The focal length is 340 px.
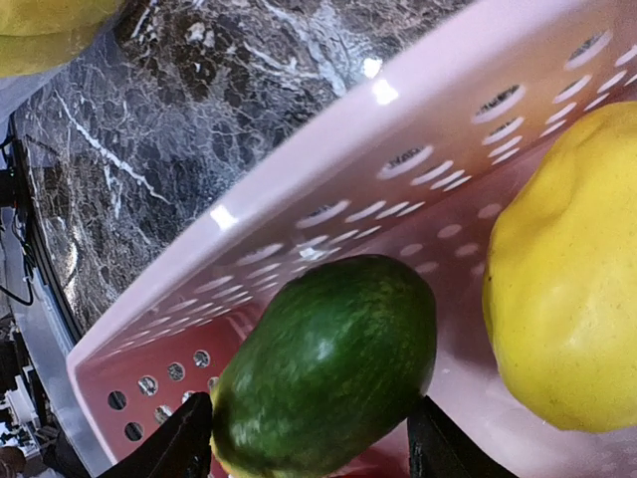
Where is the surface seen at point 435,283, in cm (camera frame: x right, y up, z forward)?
(4.3, -1.5, 11.0)

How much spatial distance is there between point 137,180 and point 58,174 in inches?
7.37

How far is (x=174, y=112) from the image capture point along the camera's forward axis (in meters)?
0.173

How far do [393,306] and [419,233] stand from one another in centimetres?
4.3

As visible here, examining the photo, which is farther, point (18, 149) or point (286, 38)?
point (18, 149)

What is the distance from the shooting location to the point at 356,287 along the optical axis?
7.8 cm

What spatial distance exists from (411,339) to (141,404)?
113mm

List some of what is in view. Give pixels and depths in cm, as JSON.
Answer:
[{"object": "basket wall", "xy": [328, 169], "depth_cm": 3.8}, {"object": "green pepper", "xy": [328, 363], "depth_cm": 7.1}, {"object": "yellow pepper", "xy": [562, 289], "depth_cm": 4.3}]

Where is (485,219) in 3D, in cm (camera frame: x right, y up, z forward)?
(5.6, 0.6, 9.8)

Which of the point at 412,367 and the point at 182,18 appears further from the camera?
the point at 182,18

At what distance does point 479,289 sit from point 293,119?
0.315ft

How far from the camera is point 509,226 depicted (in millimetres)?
63

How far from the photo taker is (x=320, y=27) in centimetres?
12.0

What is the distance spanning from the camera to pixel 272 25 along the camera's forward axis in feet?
0.432

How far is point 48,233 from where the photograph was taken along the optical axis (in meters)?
0.340

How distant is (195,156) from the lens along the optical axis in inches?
6.58

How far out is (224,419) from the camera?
82 millimetres

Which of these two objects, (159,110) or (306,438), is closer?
(306,438)
